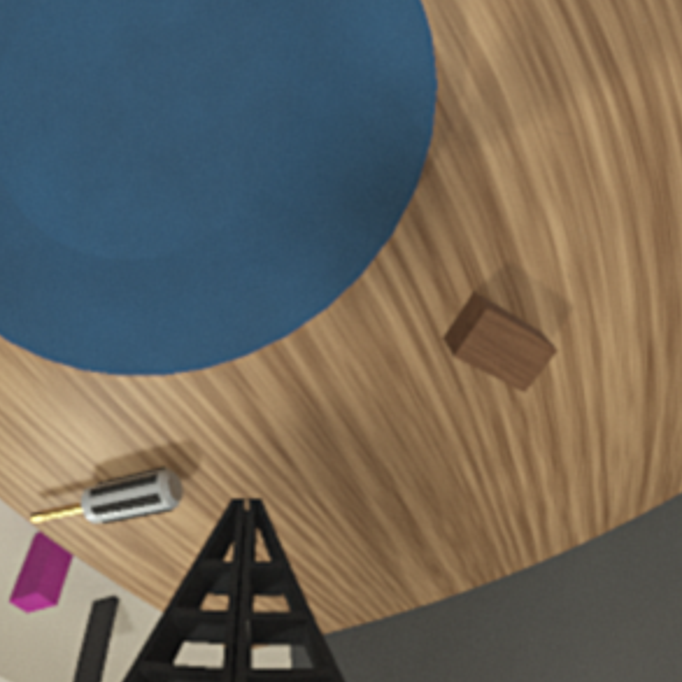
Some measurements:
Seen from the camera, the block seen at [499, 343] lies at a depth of 180 mm.
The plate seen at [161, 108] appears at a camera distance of 135 mm.
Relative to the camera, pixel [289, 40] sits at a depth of 128 mm.
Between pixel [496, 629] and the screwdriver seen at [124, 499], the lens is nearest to the screwdriver seen at [124, 499].
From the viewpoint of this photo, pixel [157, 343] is 165 mm away.
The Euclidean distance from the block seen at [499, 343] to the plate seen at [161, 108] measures 158 mm.
